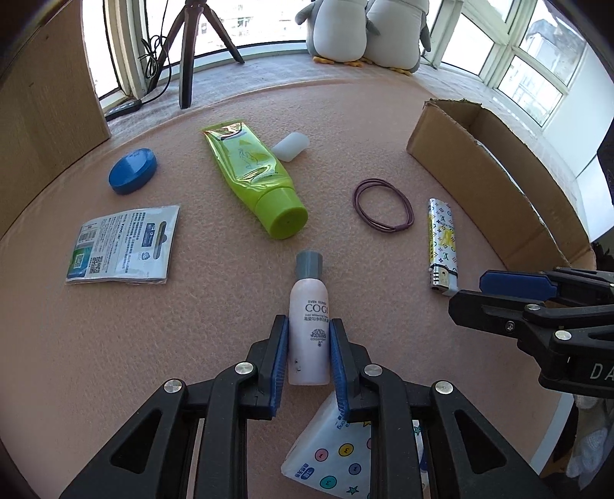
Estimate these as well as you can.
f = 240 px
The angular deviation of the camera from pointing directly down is 29 degrees.
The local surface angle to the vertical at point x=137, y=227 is 84 degrees.
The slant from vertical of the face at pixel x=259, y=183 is 73 degrees.
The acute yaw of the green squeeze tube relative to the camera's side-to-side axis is 60 degrees.
